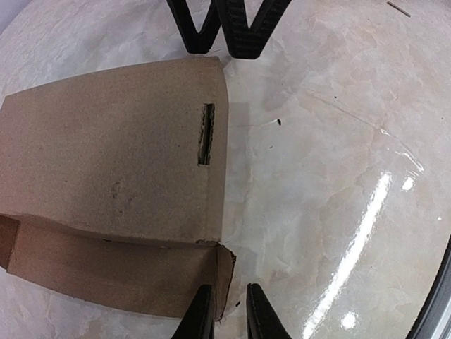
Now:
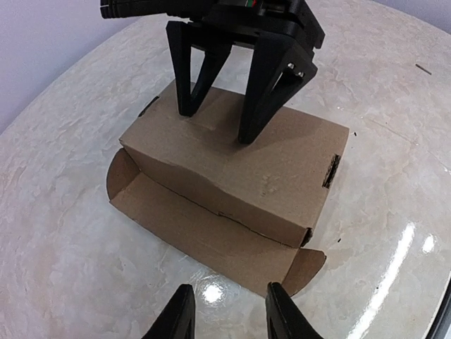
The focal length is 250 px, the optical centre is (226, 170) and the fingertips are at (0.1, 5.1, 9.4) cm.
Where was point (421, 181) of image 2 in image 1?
[384, 199]
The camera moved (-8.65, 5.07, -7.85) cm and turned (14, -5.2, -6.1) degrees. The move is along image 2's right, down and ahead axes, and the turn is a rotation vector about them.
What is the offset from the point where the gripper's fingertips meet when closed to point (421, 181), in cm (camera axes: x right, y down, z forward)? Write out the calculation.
In image 1: (384, 199)
Lens distortion: large, but it has little effect on this depth
With the camera's turn undone = (384, 199) rotated by (-14, 5.2, 6.1) degrees = (423, 289)
Disparity in y = 289 - 181 = 108 px
Pixels from centre = 289 - 170 = 119 px
Depth = (focal length * move down - pixels from centre * move ahead) / disparity = (250 * 5.07 - 119 * (-7.85)) / 108 = (1267.5 - (-934.15)) / 108 = 2201.65 / 108 = 20.4 cm
Right of the camera: about 20.3 cm
Down from the camera: about 1.2 cm
Offset = (right, down, depth) - fingertips = (20.3, 1.2, 20.4) - (0.1, 5.1, 9.4) = (20.2, -3.9, 11.0) cm
Between the fingers? no
